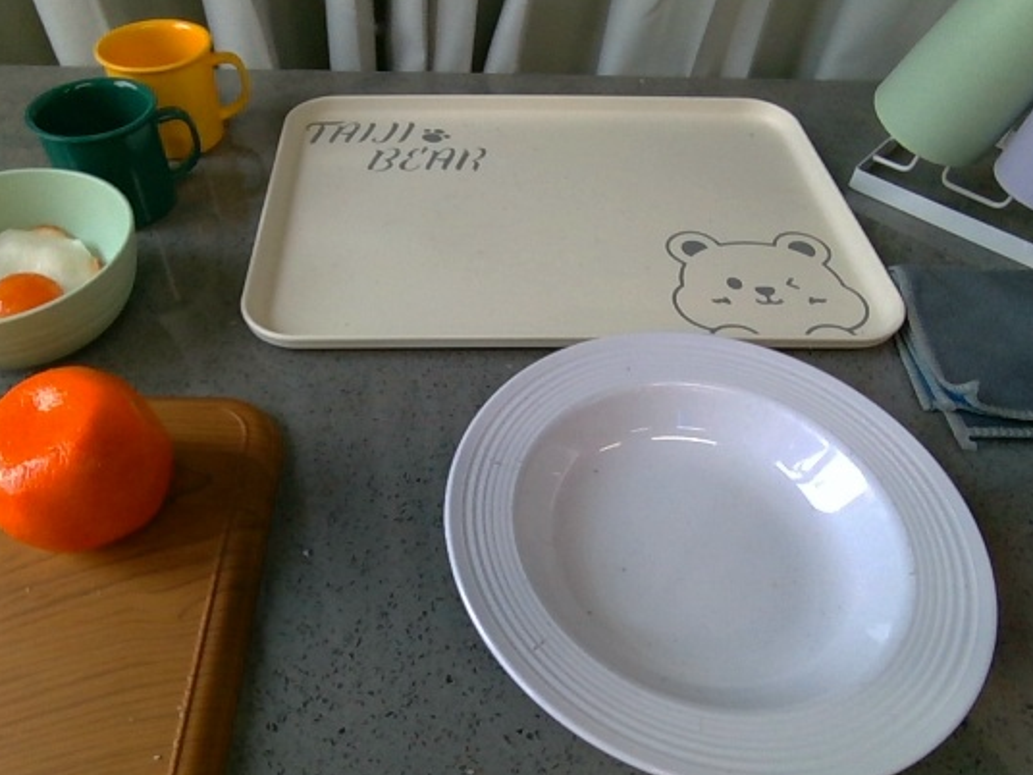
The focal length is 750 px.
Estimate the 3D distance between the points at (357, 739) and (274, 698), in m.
0.038
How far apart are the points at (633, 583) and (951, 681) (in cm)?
12.0
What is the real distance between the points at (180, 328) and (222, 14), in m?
0.324
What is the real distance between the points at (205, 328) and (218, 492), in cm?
13.6
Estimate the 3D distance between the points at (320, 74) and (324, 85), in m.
0.015
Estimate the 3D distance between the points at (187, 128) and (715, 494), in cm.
41.1
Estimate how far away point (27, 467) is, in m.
0.282
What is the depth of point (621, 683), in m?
0.276
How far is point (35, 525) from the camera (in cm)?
28.9
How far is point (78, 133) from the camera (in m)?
0.456
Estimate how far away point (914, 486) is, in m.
0.333
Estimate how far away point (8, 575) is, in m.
0.316
